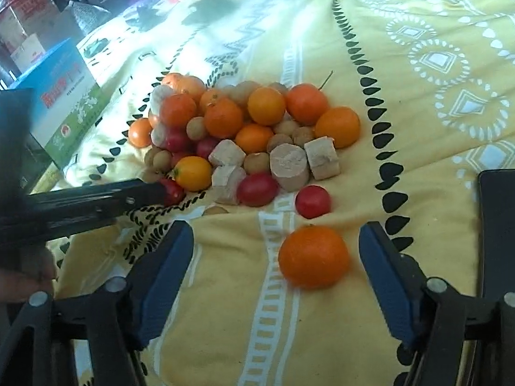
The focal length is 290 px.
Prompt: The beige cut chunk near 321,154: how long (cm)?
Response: 3.1 centimetres.

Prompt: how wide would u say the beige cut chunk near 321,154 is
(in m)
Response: 0.022 metres.

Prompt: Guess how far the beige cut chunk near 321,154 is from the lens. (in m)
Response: 0.215 metres.

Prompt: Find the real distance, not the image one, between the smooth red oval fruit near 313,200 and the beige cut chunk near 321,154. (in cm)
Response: 3.8 centimetres.

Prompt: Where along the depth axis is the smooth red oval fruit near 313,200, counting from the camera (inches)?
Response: 7.7 inches.

